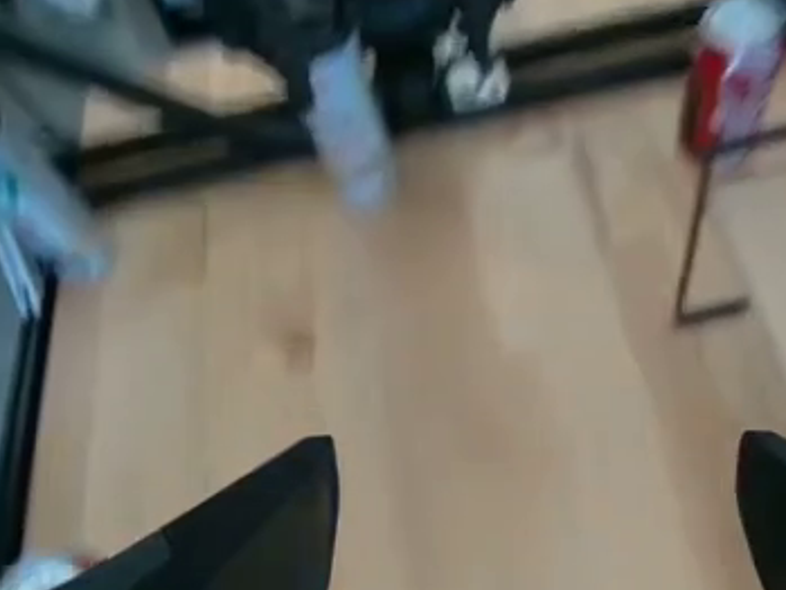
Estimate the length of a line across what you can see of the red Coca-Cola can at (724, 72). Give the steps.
Physical size: about 5.9 cm
Edge pixels: (693, 66), (774, 82)
Size in the image = sqrt((774 - 693)^2 + (82 - 66)^2) = 83 px
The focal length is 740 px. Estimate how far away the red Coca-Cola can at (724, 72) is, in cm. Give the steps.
Distance = focal length * physical size / size in the image = 740 * 5.9 / 83 = 52.6 cm
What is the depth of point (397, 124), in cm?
67.7
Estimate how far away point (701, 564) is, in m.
0.464
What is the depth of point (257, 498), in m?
0.083
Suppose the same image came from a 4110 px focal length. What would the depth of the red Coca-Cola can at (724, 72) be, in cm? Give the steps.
Distance = focal length * physical size / size in the image = 4110 * 5.9 / 83 = 292.2 cm
